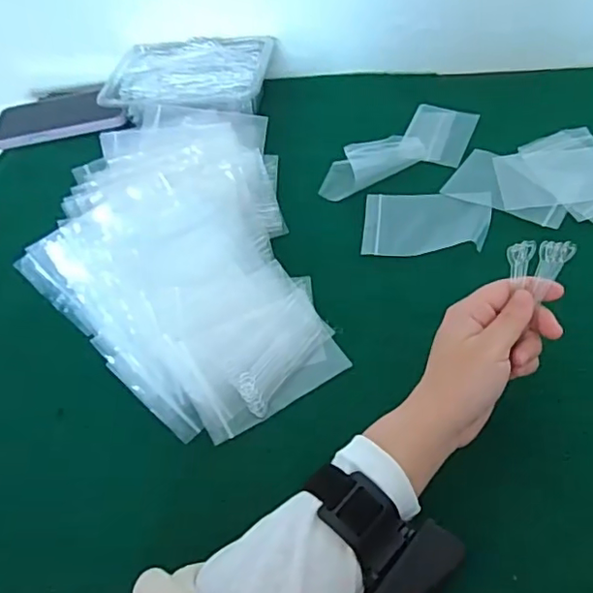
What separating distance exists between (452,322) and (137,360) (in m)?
0.233

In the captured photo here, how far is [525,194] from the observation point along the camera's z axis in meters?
0.528

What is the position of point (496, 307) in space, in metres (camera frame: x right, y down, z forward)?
(0.133, 0.008, 0.367)

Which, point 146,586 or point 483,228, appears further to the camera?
point 483,228

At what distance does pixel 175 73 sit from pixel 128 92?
0.179ft

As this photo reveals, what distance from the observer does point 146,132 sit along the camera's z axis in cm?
60.7

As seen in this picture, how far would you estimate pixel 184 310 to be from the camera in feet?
1.500

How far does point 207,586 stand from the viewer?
310mm

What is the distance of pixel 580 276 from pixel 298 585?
337 mm

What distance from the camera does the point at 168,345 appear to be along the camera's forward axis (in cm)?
44.9

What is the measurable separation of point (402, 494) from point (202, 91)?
48.9 centimetres

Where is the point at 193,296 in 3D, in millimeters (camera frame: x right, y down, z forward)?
(-74, 3, 462)

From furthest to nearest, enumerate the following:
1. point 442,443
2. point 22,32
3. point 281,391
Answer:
point 22,32 → point 281,391 → point 442,443

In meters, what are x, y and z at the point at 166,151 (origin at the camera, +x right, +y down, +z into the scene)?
(-0.114, -0.130, 0.579)

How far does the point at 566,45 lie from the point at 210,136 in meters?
0.409

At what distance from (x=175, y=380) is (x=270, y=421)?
7.6cm

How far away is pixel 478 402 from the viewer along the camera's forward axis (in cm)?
34.6

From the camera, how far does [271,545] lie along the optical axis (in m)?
0.321

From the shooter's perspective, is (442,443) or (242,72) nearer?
(442,443)

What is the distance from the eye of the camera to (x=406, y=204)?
558mm

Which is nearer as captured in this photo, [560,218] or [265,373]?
[265,373]

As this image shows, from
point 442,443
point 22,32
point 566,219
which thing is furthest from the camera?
point 22,32

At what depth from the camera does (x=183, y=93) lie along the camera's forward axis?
0.659 meters
